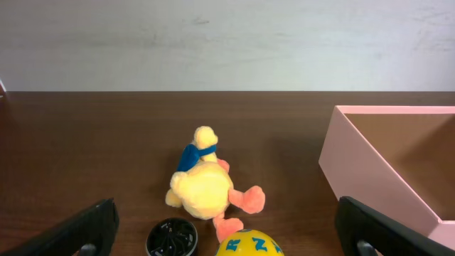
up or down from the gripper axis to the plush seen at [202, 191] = down
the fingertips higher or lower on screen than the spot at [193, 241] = higher
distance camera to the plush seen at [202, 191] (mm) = 256
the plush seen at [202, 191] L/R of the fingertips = left
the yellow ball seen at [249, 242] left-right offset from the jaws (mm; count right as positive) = 18
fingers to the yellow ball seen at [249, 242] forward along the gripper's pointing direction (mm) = 58
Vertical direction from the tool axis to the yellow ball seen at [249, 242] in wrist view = down
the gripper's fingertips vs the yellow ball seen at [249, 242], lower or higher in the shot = higher
